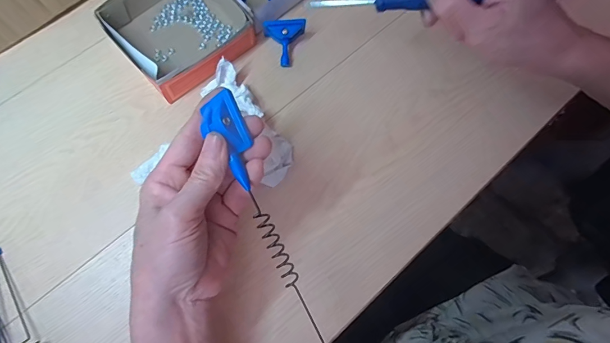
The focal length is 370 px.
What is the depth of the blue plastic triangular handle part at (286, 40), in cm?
39.0
